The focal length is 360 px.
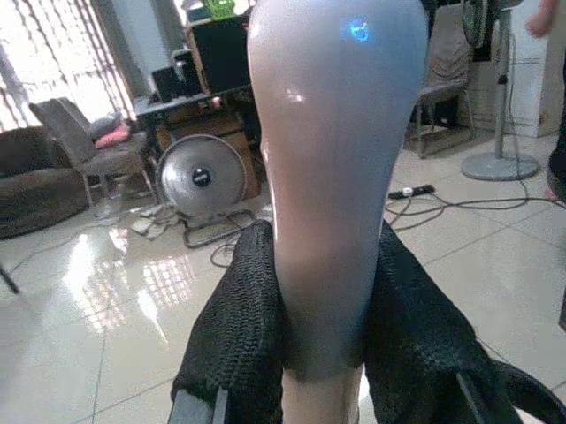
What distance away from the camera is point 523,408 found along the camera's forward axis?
62.6cm

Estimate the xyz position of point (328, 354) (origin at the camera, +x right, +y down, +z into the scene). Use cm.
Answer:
(0.8, 2.9, 7.3)

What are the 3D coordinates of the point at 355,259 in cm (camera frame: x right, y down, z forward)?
(1.2, 0.8, 6.2)

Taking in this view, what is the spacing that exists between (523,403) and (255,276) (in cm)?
76.4

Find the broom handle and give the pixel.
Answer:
(332, 203)

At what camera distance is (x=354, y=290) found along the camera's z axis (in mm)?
65

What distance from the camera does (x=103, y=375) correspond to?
3.629 feet

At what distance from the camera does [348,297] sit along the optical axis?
0.214 ft

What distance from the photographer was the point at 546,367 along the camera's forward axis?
86.1cm

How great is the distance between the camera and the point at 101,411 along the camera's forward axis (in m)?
0.99

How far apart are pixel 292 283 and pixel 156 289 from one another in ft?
5.03

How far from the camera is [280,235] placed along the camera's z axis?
6.3 cm

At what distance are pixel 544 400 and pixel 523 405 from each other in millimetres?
40

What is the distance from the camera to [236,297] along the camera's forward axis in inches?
2.49
